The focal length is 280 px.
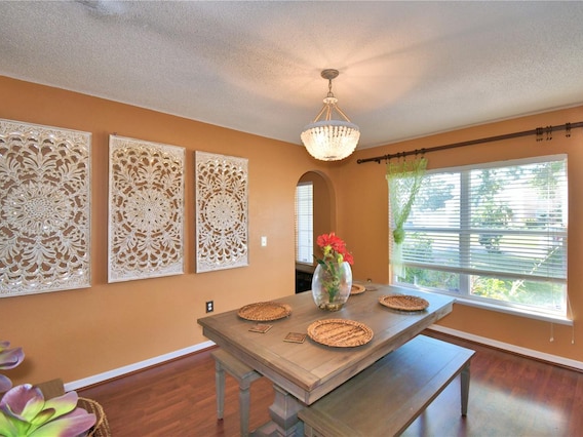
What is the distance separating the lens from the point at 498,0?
4.32 feet

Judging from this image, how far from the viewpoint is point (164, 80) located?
2.23 metres

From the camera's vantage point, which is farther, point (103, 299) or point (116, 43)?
point (103, 299)

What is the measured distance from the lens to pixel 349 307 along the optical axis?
1.98m

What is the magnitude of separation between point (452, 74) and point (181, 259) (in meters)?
2.91

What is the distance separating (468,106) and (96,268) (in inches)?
146

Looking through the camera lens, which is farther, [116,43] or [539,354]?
[539,354]

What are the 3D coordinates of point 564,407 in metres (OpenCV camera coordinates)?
(2.06, 1.43, 2.01)

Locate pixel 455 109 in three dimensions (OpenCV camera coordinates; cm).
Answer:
(162, -108, 269)

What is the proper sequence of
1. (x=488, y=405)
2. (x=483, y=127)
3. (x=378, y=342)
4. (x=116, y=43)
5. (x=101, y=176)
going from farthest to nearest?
(x=483, y=127) > (x=101, y=176) > (x=488, y=405) > (x=116, y=43) > (x=378, y=342)

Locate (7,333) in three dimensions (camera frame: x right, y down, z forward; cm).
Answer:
(-209, 85, 219)

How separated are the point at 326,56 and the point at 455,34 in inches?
29.8

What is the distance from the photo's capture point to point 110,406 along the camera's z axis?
221cm

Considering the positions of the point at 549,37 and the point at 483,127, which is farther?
the point at 483,127

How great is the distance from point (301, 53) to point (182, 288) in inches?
96.8

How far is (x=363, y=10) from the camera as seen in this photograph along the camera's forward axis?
1403mm

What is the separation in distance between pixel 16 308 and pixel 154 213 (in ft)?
3.85

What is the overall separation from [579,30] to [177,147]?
10.3ft

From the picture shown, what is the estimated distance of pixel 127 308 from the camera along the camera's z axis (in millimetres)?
2679

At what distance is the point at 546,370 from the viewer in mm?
2507

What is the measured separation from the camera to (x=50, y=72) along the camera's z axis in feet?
7.01

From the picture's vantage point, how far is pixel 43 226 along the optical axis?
2.27 meters

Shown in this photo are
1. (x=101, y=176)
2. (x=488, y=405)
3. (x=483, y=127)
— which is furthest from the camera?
(x=483, y=127)
